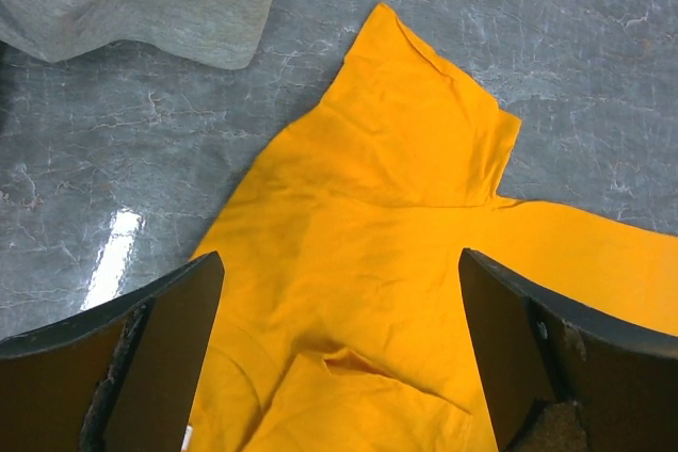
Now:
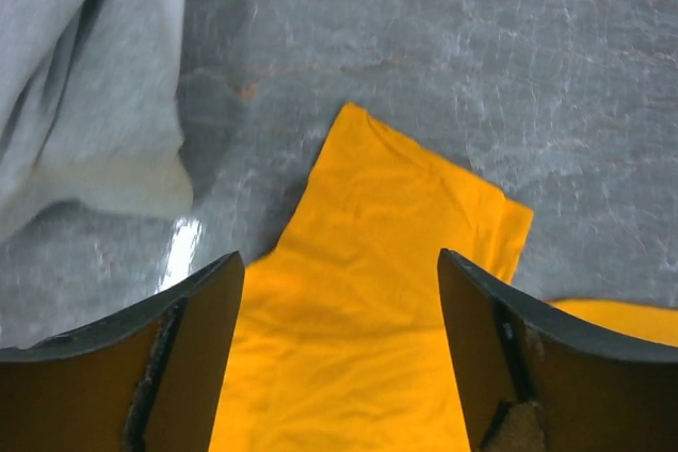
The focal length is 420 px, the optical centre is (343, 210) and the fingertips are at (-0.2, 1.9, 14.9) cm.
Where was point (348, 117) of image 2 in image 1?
[380, 15]
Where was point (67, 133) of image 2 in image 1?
out of view
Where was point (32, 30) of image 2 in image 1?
out of view
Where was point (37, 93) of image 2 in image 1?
out of view
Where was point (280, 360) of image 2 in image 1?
[312, 211]
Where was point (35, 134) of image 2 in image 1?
out of view
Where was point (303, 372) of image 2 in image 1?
[330, 226]
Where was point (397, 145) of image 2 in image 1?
[418, 46]
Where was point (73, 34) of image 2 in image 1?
out of view
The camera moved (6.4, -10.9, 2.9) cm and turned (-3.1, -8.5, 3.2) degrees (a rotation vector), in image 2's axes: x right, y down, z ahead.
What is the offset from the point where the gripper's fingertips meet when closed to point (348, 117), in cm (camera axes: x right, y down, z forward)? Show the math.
In image 1: (380, 15)
Lens distortion: small
With the camera's turn undone = (380, 15) rotated by (3.1, 8.5, -3.2) degrees = (434, -22)
Shift in y = -22 − 117 = -139 px
Pixels from centre = -22 − 210 = -232 px
Depth = (focal length × move down − pixels from centre × move ahead) / shift = (420 × (-10.9) − (-232) × 2.9) / (-139) = (-4578 − (-672.8)) / (-139) = -3905.2 / (-139) = 28.1 cm
Right of the camera = (x − centre x) × depth / focal length = (348 − 343) × 28.1 / 420 = 0.3 cm
Down from the camera = (y − centre y) × depth / focal length = (117 − 210) × 28.1 / 420 = -6.2 cm
Offset = (right, down, depth) − fingertips = (0.3, -6.2, 28.1) − (-0.2, 1.9, 14.9) = (0.5, -8.1, 13.2) cm
Is that point where the fingertips would close? no
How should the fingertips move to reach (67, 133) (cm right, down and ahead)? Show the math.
In image 1: out of view, so can't triangulate
Estimated depth ≈ 15.8 cm
Right of the camera ≈ -10.6 cm
Down from the camera ≈ -2.9 cm
Offset = (right, down, depth) − fingertips = (-10.6, -2.9, 15.8) − (-0.2, 1.9, 14.9) = (-10.4, -4.8, 0.9) cm
Is that point where the fingertips would close? no
